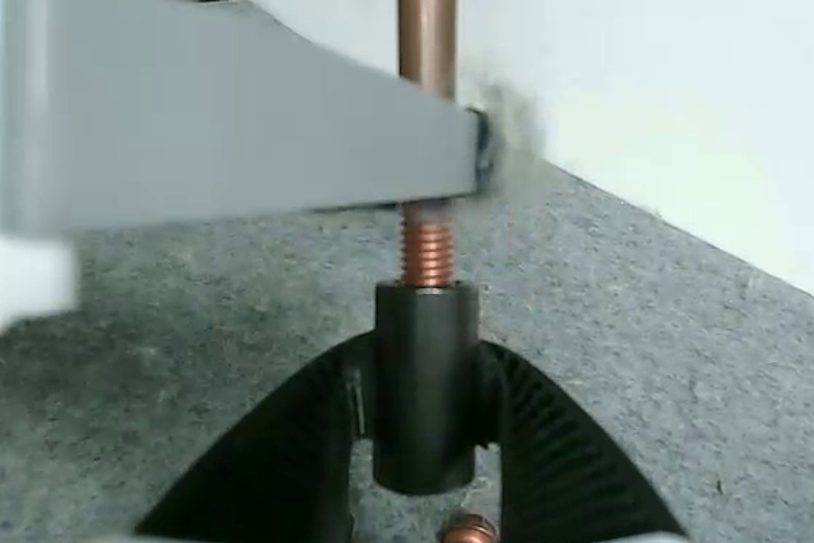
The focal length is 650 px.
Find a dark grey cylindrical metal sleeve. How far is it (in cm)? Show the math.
Location: (428, 326)
Edges: (423, 494), (427, 289)
Size in the image = √((427 − 423)² + (494 − 289)²) = 205 px
Physical size ≈ 3.7 cm
Distance = focal length × physical size / size in the image = 650 × 3.7 / 205 = 11.7 cm
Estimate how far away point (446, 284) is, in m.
0.123
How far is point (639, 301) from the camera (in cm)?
38.7
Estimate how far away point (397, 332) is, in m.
0.119
